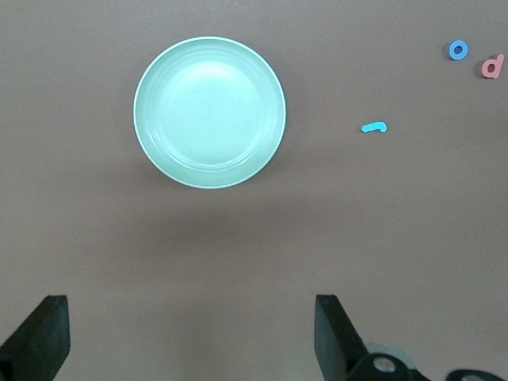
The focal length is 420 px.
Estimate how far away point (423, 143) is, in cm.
57.4
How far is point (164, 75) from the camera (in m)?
0.547
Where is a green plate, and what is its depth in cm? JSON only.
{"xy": [210, 103], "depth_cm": 55.9}
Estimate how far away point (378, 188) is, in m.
0.585
